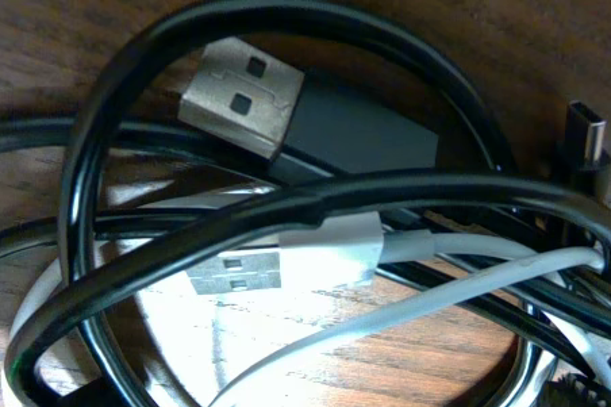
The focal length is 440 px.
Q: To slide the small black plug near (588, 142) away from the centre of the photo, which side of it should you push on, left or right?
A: Left.
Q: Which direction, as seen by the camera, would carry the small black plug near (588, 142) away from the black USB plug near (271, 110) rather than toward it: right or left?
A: Right.
